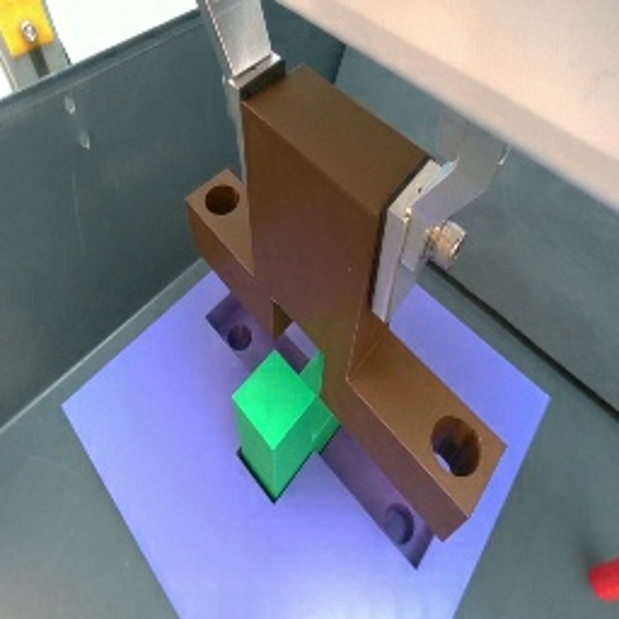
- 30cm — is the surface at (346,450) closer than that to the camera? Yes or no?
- yes
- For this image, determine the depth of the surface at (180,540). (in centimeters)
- 20.5cm
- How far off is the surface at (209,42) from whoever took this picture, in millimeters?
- 310mm
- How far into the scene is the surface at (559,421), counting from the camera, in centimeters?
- 30.7cm
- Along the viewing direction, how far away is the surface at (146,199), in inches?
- 12.6in
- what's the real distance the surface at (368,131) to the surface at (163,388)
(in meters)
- 0.188m
